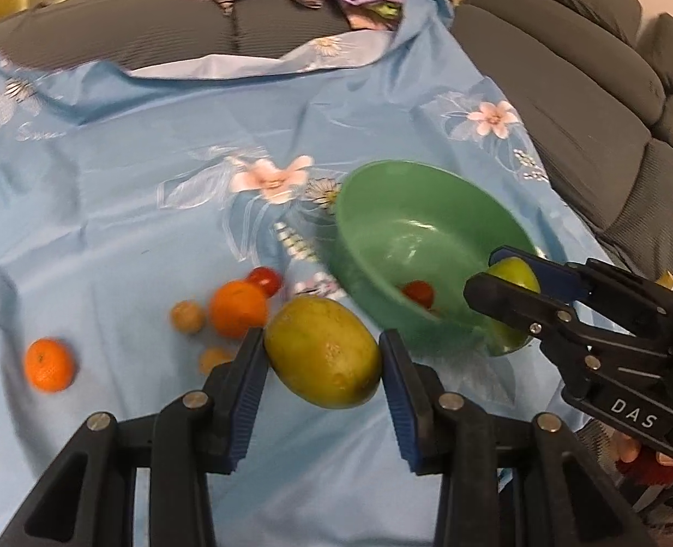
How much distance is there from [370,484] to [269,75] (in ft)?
2.069

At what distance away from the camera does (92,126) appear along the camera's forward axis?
14.79 inches

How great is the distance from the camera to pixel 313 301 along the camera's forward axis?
4.38 inches

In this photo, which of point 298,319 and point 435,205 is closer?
point 298,319

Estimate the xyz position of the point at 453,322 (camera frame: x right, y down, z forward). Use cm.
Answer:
(7.7, 3.3, 21.0)

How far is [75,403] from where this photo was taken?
0.180 m

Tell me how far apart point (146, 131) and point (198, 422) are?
465mm

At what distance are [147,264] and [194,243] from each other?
5.1cm

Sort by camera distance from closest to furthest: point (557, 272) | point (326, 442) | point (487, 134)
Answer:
1. point (557, 272)
2. point (326, 442)
3. point (487, 134)

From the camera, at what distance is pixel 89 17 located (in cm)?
29.9

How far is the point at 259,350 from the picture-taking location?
10.4 centimetres

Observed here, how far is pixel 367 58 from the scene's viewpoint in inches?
22.93

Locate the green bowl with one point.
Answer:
(370, 202)

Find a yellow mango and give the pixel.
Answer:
[322, 359]

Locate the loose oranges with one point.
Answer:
(239, 306)

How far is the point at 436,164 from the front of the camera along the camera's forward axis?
52.1 centimetres

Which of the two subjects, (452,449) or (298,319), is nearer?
(452,449)

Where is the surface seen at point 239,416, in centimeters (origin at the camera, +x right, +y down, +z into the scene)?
(-2.4, 3.7, 7.7)

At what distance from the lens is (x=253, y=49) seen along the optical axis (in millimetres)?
518

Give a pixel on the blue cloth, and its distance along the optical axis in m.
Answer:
[109,202], 0.268 m

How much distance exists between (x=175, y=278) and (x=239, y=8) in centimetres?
54.1
